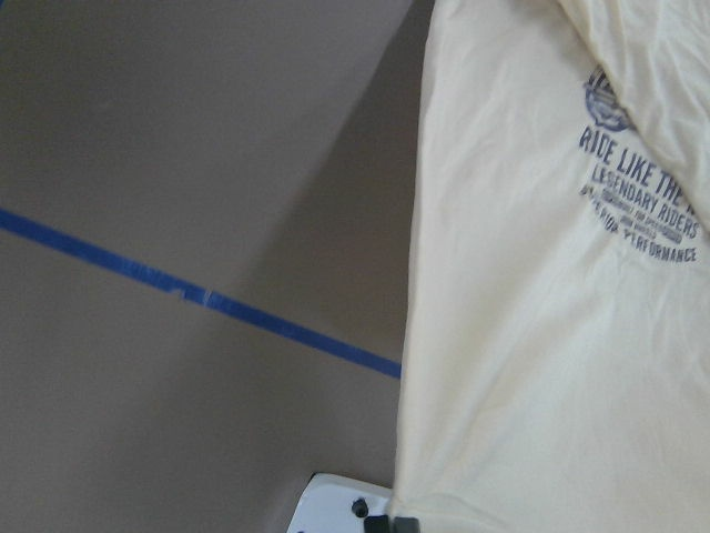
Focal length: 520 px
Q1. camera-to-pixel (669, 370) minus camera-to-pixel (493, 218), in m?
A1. 0.06 m

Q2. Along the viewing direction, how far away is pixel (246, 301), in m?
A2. 0.33 m

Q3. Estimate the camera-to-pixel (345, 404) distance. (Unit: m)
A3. 0.35 m

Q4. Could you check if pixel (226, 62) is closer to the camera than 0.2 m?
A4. no

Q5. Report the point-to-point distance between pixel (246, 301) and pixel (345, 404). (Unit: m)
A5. 0.10 m

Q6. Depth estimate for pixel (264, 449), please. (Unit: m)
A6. 0.34 m

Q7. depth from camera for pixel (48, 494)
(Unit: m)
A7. 0.30 m

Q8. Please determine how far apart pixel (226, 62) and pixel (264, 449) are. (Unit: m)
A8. 0.24 m

